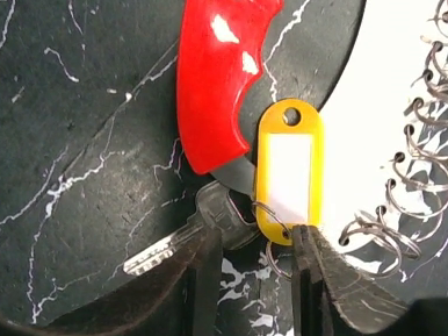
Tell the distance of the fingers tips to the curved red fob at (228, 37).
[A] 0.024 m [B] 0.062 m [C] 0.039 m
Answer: B
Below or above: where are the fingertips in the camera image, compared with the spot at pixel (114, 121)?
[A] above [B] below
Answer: B
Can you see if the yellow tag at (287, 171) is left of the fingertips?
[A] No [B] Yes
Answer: A
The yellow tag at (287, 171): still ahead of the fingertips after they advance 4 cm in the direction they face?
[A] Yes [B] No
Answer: B
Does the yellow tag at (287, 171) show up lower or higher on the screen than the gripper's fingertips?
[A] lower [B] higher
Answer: B
